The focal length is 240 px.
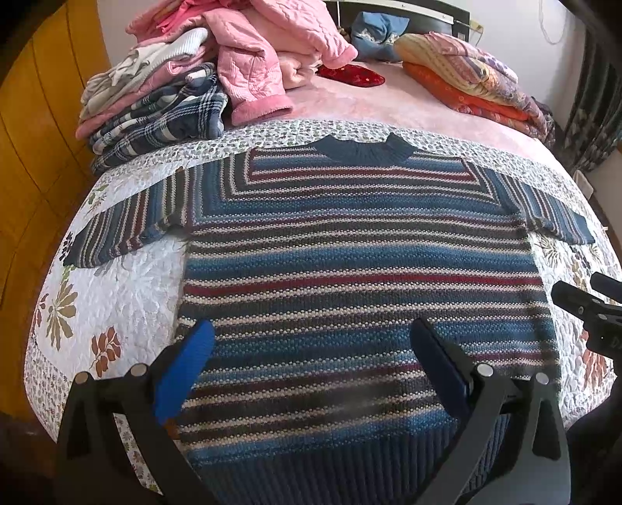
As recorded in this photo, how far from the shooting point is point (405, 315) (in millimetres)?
234

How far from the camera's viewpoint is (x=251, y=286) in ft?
0.848

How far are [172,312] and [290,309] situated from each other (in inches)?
5.78

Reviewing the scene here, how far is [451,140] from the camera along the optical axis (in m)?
0.466

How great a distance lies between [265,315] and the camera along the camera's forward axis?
240 millimetres

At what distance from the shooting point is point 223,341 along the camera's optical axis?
0.222 m

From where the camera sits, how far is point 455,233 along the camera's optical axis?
29.6 centimetres

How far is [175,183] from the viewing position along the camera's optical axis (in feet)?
1.205

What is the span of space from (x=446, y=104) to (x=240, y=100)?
68.4 cm

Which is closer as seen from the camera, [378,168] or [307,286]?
[307,286]

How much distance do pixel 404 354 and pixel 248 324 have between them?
0.528 feet

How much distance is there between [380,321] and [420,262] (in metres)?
0.093

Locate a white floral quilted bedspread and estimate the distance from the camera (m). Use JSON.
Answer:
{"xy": [128, 280], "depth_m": 0.272}

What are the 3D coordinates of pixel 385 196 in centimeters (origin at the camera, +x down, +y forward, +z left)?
(-8.8, 33.6, -10.9)

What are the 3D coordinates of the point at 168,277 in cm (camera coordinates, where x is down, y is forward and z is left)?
(3.0, 27.5, 19.0)

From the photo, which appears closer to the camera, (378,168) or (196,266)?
(196,266)

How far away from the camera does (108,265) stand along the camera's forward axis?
0.953 feet

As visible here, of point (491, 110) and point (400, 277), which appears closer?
point (400, 277)
